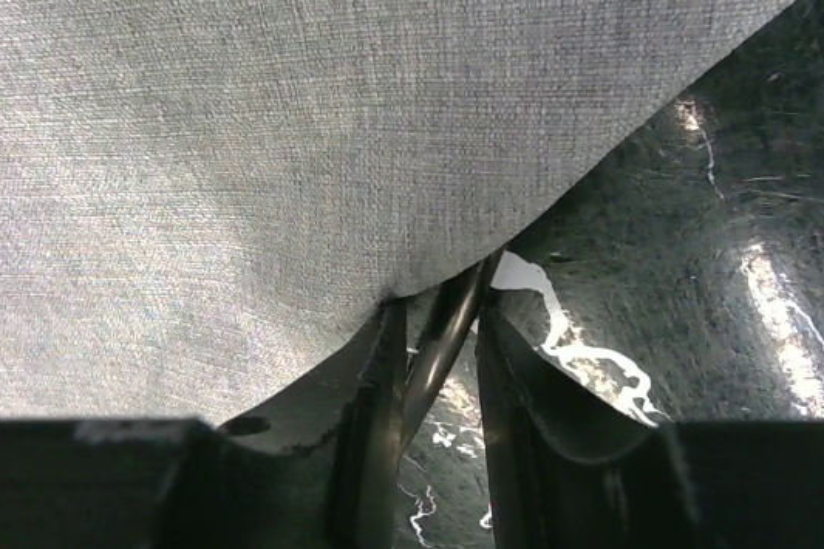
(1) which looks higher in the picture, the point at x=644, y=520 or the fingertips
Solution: The fingertips.
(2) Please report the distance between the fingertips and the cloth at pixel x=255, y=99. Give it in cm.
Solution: 6.6cm.
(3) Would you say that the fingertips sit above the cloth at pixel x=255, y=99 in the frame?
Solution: No.
